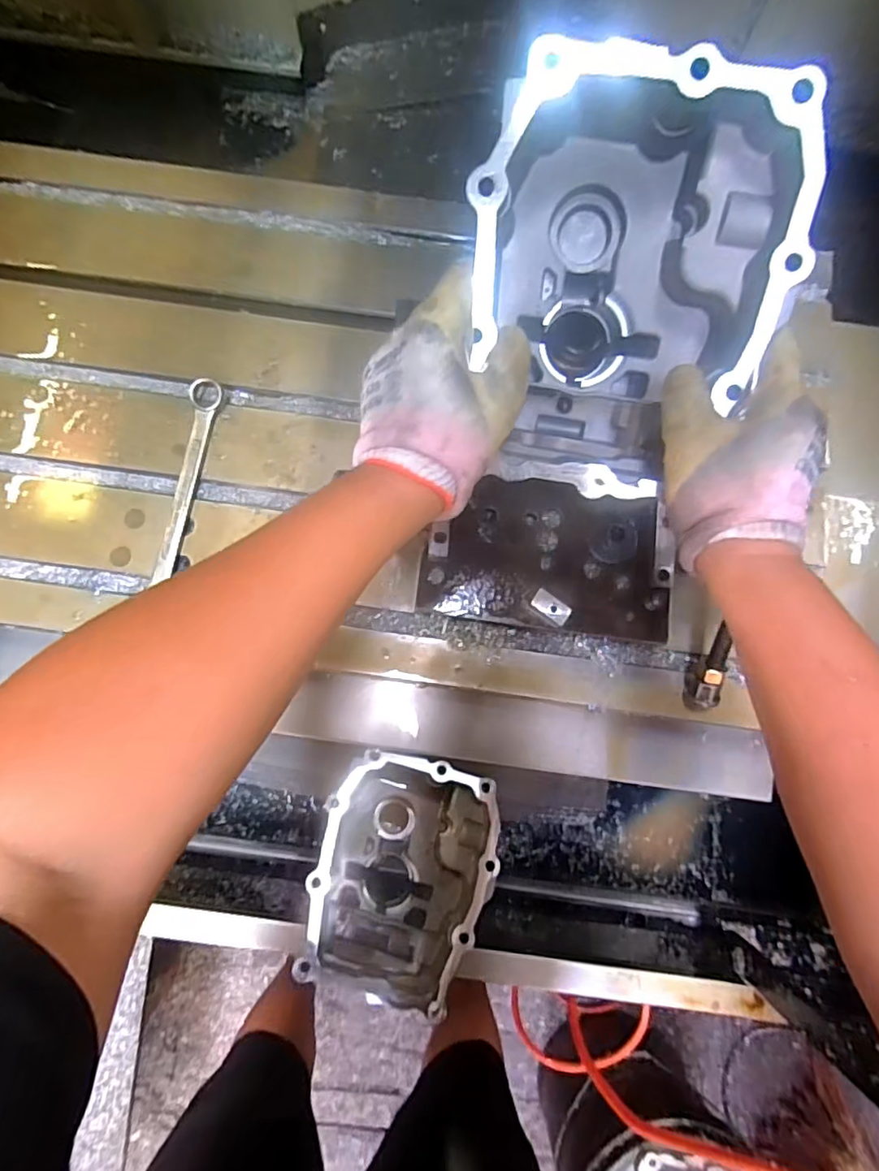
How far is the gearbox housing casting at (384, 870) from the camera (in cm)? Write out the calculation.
Opposite edges: (444, 761), (370, 1002)
Physical size ≈ 29.7 cm
Apparent size = sqrt((444 - 370)^2 + (1002 - 761)^2) = 252 px
Focal length ≈ 570 px
Distance = focal length * physical size / apparent size = 570 * 29.7 / 252 = 67.2 cm
